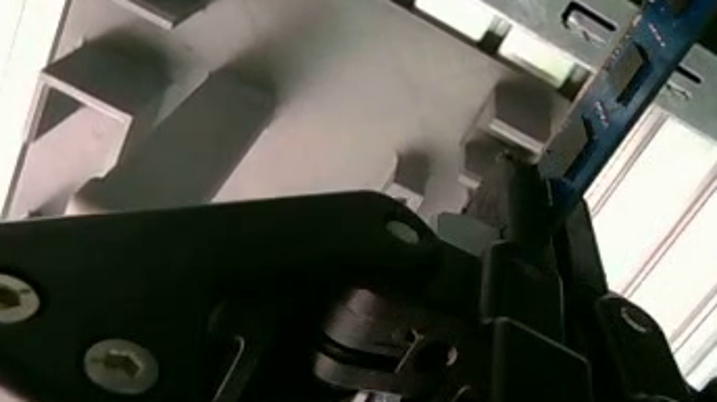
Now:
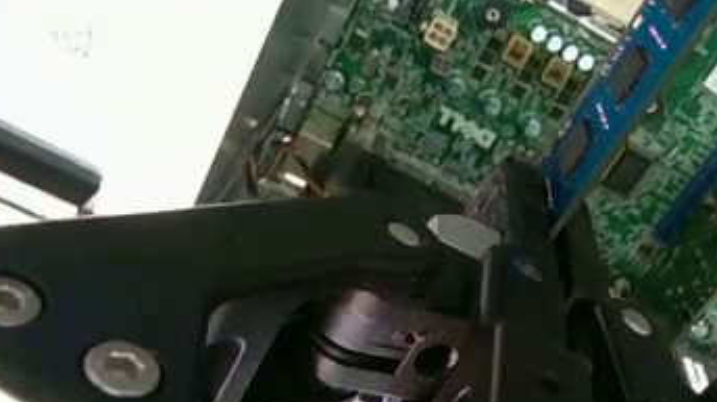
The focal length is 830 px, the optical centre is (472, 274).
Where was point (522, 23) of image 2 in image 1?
out of view
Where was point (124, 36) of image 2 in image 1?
out of view
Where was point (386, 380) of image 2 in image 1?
on the gripper
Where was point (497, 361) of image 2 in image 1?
on the gripper
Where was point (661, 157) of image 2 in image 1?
out of view
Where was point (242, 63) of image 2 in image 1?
out of view
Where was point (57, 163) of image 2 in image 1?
out of view
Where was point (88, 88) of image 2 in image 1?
out of view
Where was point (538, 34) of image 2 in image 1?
out of view
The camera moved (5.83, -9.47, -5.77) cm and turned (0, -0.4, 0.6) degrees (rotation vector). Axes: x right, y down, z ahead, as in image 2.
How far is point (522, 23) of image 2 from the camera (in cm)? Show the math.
In image 1: out of view, so can't triangulate
Estimated depth ≈ 32.5 cm
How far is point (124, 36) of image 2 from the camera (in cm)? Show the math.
In image 1: out of view, so can't triangulate
Estimated depth ≈ 19.1 cm
